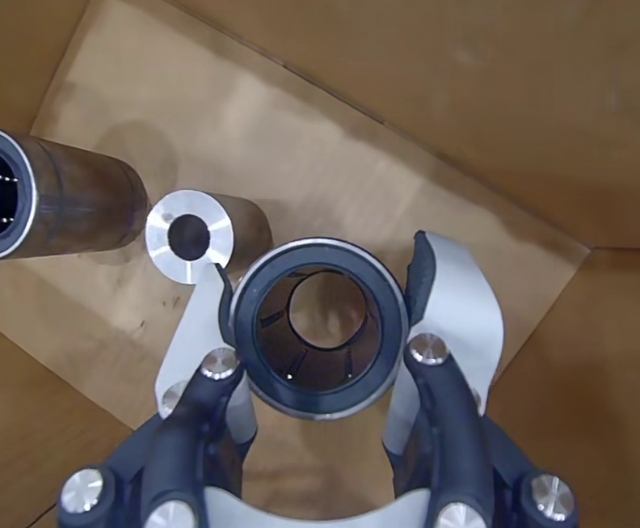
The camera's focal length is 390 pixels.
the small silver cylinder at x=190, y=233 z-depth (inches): 6.3
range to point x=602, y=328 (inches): 5.2
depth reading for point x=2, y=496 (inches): 6.0
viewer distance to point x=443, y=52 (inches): 3.5
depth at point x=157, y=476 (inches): 2.6
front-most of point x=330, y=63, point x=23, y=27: point x=330, y=63
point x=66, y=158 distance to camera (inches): 6.3
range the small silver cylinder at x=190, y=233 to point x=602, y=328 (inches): 6.4
